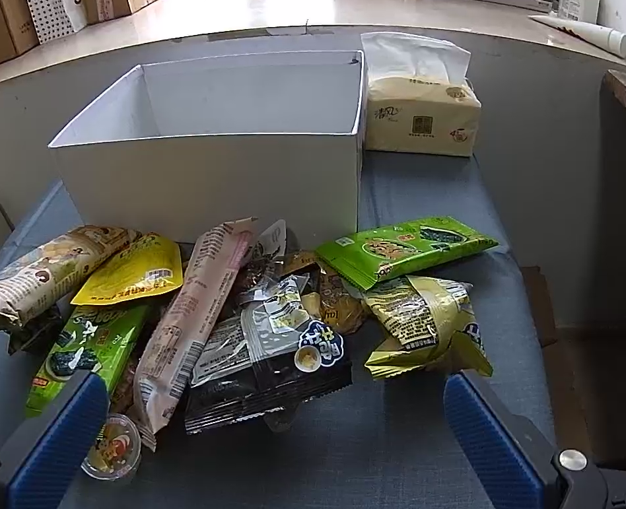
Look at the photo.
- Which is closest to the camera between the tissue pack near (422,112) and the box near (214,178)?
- The box.
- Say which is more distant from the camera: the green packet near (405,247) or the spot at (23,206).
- The spot at (23,206).
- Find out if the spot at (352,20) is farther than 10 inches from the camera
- Yep.
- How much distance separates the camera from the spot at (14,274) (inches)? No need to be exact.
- 10 inches.
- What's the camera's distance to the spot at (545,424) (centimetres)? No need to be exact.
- 24 centimetres.
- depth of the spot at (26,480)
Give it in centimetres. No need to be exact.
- 6 centimetres.
